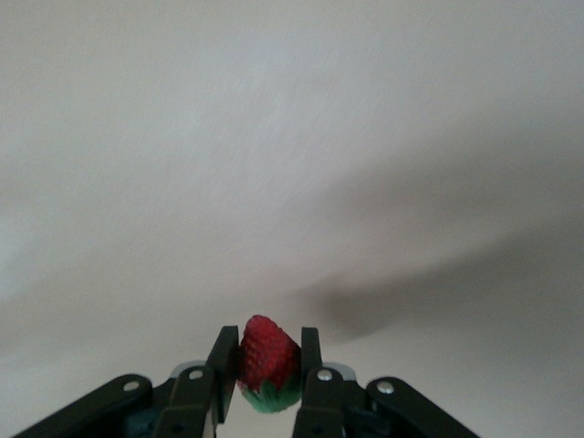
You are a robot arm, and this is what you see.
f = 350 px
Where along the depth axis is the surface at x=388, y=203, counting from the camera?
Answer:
200 mm, roughly.
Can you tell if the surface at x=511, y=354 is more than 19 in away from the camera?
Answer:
no
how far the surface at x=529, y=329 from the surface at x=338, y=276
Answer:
Approximately 110 mm.
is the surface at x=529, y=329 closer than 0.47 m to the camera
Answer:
yes
